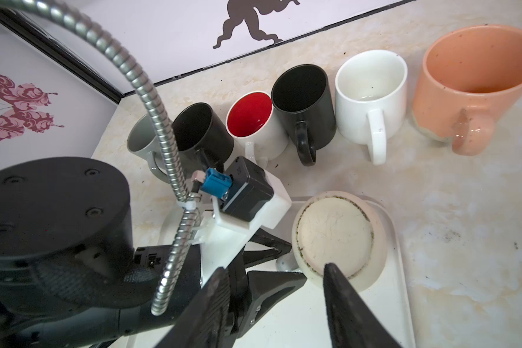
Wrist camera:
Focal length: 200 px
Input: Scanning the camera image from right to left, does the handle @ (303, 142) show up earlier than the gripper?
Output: Yes.
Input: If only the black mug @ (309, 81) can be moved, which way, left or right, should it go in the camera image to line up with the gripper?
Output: Left.
